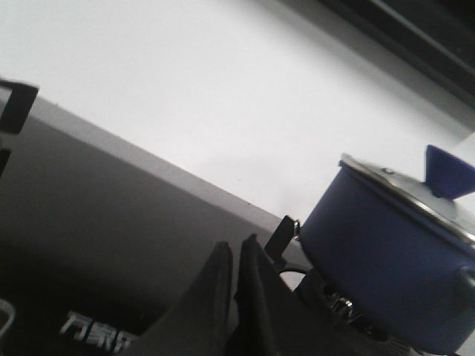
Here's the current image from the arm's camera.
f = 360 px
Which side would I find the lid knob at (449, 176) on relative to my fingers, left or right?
Right, no doubt.

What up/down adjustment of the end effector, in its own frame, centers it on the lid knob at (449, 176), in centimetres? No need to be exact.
It's 4cm down in the gripper's frame.

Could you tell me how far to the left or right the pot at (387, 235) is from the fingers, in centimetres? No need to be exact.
Should be 11cm to the right.

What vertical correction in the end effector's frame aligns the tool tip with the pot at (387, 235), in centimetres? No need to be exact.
Move the gripper 7cm down.

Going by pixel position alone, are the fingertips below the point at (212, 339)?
No.

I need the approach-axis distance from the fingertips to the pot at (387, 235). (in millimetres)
Still 135mm.

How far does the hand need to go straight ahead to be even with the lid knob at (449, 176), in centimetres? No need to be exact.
18cm ahead.

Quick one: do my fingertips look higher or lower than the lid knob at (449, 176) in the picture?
The fingertips are lower in the picture.

